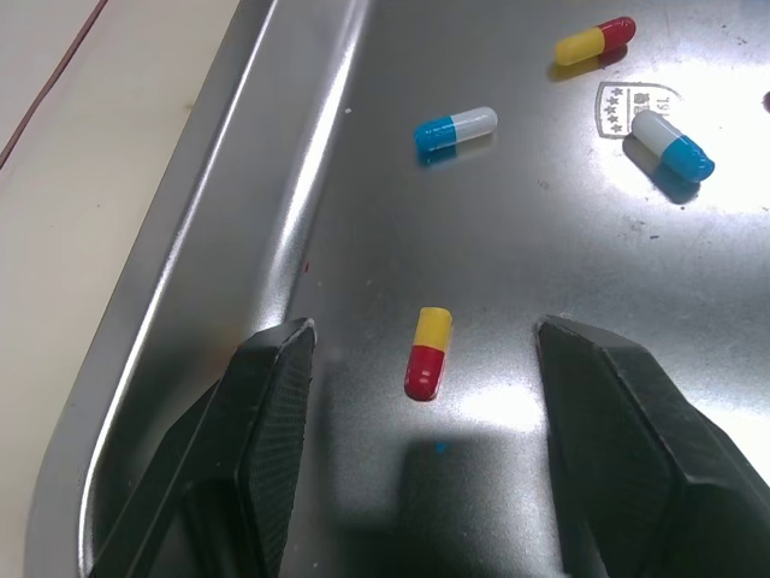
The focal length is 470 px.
Estimate, in the real 3D scene, the distance from the red-yellow capsule at pixel (434, 325) to the blue-white capsule at pixel (656, 133). In m, please. Just the number.

0.073

How far is the red-yellow capsule at pixel (434, 325) from where the picture was taken (m)? Just the number.

0.104

Let me know the depth of the blue-white capsule at pixel (656, 133). In m, please. Just the number.

0.115

